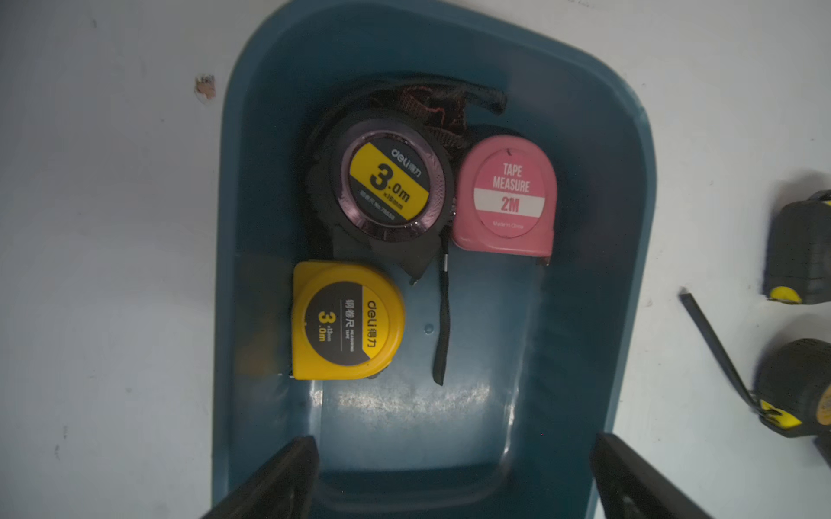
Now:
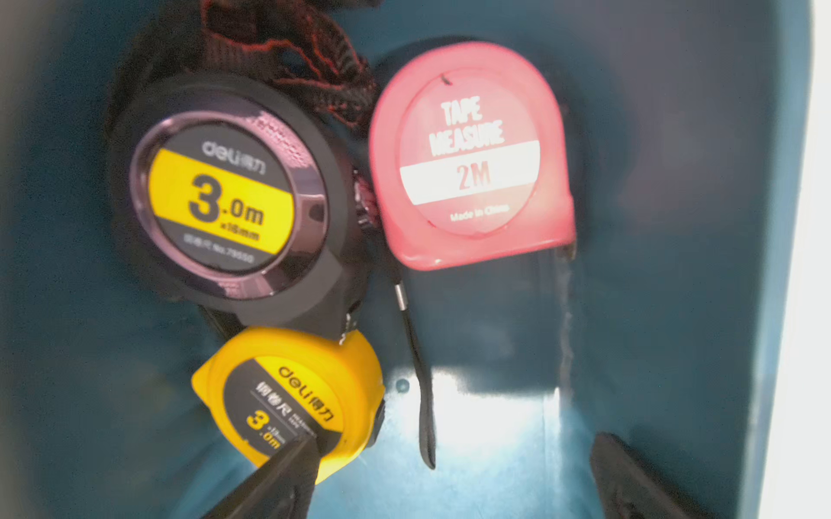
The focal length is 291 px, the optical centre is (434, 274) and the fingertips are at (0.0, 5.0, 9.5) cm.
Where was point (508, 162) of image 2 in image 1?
[528, 203]
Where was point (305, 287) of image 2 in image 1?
[413, 244]
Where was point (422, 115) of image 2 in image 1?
[492, 164]
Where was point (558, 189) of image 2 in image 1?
[548, 225]
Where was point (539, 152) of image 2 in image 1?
[543, 204]
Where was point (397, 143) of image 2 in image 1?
[476, 174]
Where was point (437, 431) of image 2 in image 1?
[444, 363]
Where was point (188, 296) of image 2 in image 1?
[343, 224]
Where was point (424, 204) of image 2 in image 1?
[481, 211]
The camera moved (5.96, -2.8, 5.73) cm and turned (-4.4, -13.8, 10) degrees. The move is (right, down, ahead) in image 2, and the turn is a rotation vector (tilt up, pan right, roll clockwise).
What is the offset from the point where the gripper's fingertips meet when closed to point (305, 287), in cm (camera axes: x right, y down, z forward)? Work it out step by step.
Match in image 1: (413, 244)
Lens distortion: small
With the camera's turn undone = (413, 244) rotated by (4.4, 13.8, -10) degrees = (476, 219)
Disparity in x = 476 − 305 = 171 px
Pixels from centre = 476 − 434 = 42 px
Depth = (focal length × move right − pixels from centre × move ahead) ÷ disparity = (291 × 5.96 − 42 × 5.73) ÷ 171 = (1734.36 − 240.66) ÷ 171 = 1493.7 ÷ 171 = 8.7 cm
Right of the camera = (x − centre x) × depth ÷ focal length = (305 − 434) × 8.7 ÷ 291 = -3.9 cm
Down from the camera = (y − centre y) × depth ÷ focal length = (287 − 274) × 8.7 ÷ 291 = 0.4 cm
Offset = (right, down, depth) − fingertips = (-3.9, 0.4, 8.7) − (0.0, 5.0, 9.5) = (-3.9, -4.6, -0.8) cm
Between the fingers? no
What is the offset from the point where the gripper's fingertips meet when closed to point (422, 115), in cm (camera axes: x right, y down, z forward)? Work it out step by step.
Match in image 1: (492, 164)
Lens distortion: small
With the camera's turn undone = (492, 164) rotated by (4.4, 13.8, -10) degrees = (548, 112)
Disparity in x = 548 − 422 = 126 px
Pixels from centre = 548 − 434 = 114 px
Depth = (focal length × move right − pixels from centre × move ahead) ÷ disparity = (291 × 5.96 − 114 × 5.73) ÷ 126 = (1734.36 − 653.22) ÷ 126 = 1081.14 ÷ 126 = 8.6 cm
Right of the camera ≈ -0.4 cm
Down from the camera ≈ -4.4 cm
Offset = (right, down, depth) − fingertips = (-0.4, -4.4, 8.6) − (0.0, 5.0, 9.5) = (-0.4, -9.4, -0.9) cm
Between the fingers? no
